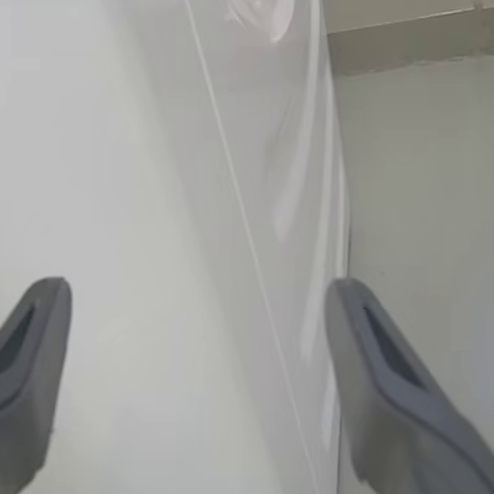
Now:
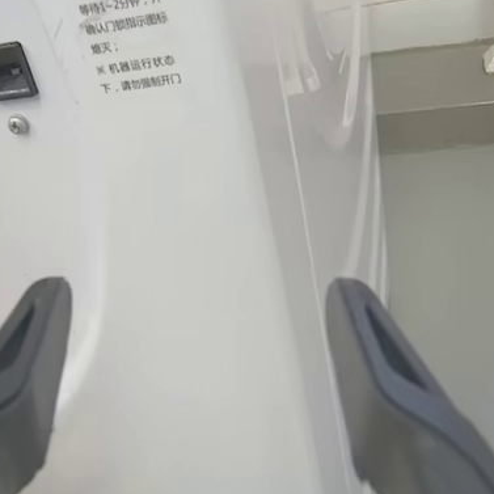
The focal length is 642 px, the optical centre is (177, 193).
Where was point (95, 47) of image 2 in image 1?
out of view
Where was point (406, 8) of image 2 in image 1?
out of view
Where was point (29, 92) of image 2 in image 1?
out of view
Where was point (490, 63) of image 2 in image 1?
out of view
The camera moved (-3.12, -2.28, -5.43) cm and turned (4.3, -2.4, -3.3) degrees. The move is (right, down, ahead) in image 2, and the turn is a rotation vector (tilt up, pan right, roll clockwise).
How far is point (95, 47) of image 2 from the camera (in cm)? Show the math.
Same point in image 1: out of view, so can't triangulate
Depth ≈ 20.2 cm
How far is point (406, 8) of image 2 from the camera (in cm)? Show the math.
Same point in image 1: out of view, so can't triangulate
Depth ≈ 95.9 cm
